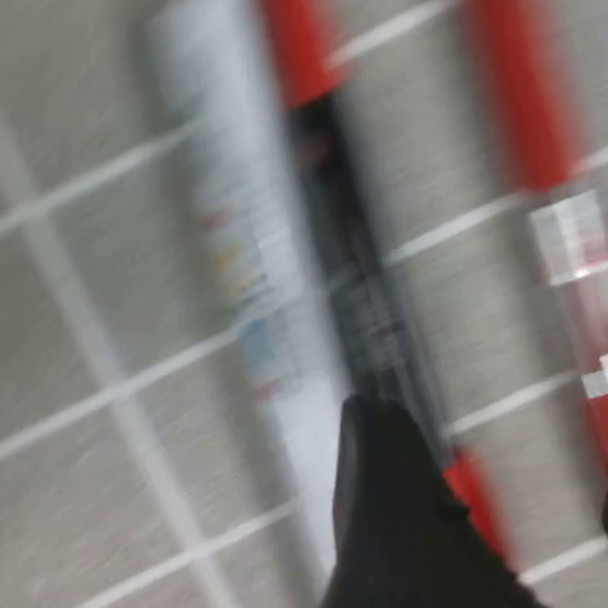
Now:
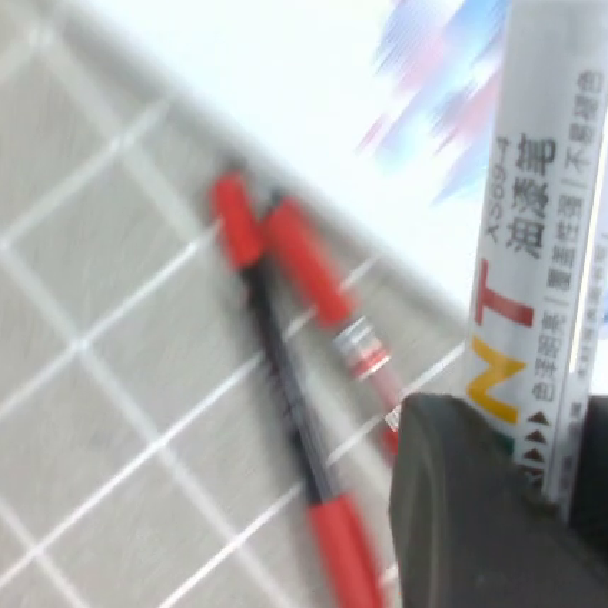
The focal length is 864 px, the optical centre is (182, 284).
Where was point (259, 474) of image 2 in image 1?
[494, 356]
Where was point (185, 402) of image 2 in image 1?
[417, 222]
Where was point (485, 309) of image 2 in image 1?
moved
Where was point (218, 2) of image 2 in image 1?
out of view
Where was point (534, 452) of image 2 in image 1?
moved
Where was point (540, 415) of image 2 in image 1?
moved
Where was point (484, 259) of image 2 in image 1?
moved
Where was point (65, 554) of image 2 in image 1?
[171, 401]
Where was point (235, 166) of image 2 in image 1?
out of view
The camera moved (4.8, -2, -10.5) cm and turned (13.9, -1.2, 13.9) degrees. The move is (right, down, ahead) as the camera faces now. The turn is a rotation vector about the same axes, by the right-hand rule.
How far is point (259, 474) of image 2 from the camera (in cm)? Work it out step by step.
In image 1: (494, 356)
Lens distortion: small
With the camera's turn undone = (494, 356) rotated by (-13.9, 1.2, -13.9) degrees = (562, 490)
Parallax in x = 562 - 259 = 303 px
Pixels from centre = 562 - 182 = 380 px
Depth = (focal length * move right - pixels from centre * move ahead) / parallax = (864 * 4.8 - 380 * (-10.5)) / 303 = (4147.2 - (-3990)) / 303 = 8137.2 / 303 = 26.9 cm
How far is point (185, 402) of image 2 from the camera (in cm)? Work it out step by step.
In image 1: (417, 222)
Lens distortion: small
With the camera's turn undone = (417, 222) rotated by (-13.9, 1.2, -13.9) degrees = (441, 373)
Parallax in x = 441 - 185 = 256 px
Pixels from centre = 441 - 182 = 259 px
Depth = (focal length * move right - pixels from centre * move ahead) / parallax = (864 * 4.8 - 259 * (-10.5)) / 256 = (4147.2 - (-2719.5)) / 256 = 6866.7 / 256 = 26.8 cm
